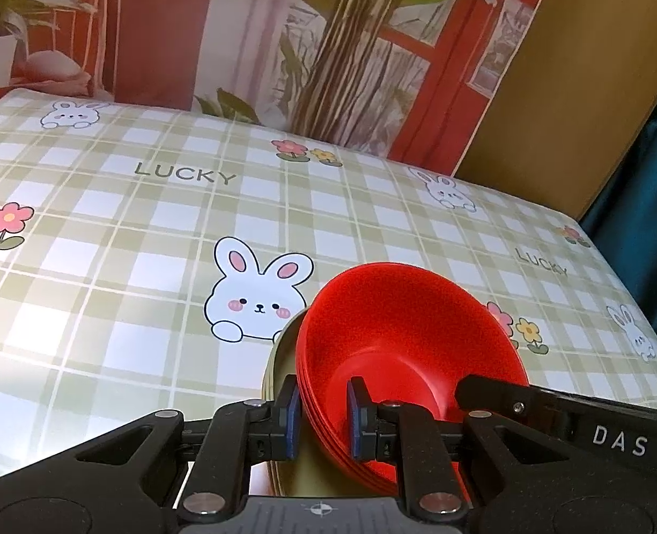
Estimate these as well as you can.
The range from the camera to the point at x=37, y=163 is 10.6 inches.
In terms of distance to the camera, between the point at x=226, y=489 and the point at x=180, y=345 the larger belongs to the point at x=180, y=345.
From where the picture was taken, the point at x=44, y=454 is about 5.2 inches away.
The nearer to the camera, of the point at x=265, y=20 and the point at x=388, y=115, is the point at x=265, y=20.
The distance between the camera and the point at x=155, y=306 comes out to 8.5 inches.
